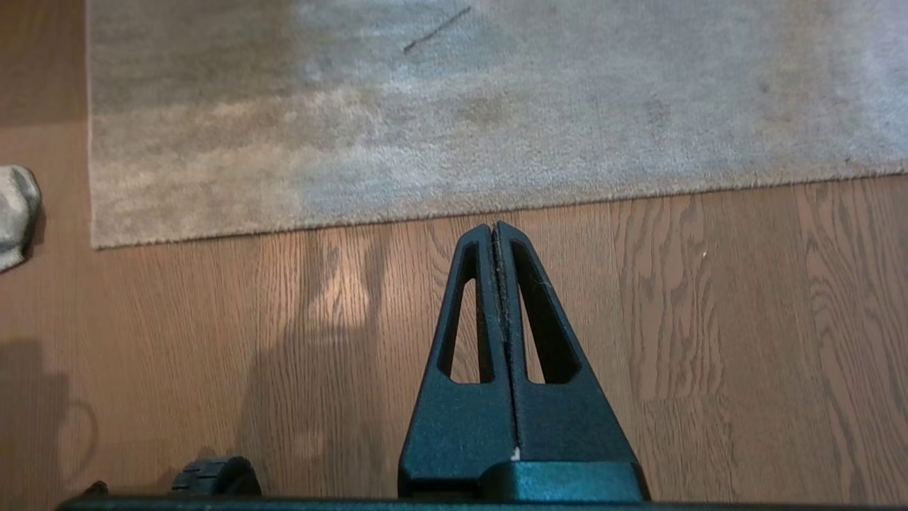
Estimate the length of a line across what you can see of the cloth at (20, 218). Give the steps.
Real size: about 13.8 cm
Edge pixels: (20, 167), (20, 263)
Apparent size = 263 - 167 = 96 px
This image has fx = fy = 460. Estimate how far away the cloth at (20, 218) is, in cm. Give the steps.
Distance = focal length * real size / apparent size = 460 * 13.8 / 96 = 66.1 cm
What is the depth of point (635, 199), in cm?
61.7
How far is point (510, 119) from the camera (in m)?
0.628
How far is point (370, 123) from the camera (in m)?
0.636
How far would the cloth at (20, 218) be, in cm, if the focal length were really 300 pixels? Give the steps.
Distance = focal length * real size / apparent size = 300 * 13.8 / 96 = 43.1 cm
